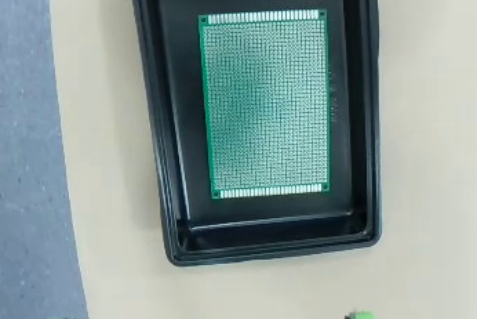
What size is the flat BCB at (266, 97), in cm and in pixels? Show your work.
Physical span: about 11.9 cm
Endpoints: (262, 11), (272, 194)
Apparent span = sqrt((272 - 262)^2 + (194 - 11)^2) = 183 px
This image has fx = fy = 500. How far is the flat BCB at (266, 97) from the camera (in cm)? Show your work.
Depth = focal length * physical span / apparent span = 500 * 11.9 / 183 = 32.5 cm
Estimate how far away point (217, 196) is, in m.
0.330
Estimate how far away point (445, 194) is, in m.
0.331
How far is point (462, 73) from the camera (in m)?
0.304
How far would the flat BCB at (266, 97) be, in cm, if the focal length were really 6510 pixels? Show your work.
Depth = focal length * physical span / apparent span = 6510 * 11.9 / 183 = 423.3 cm
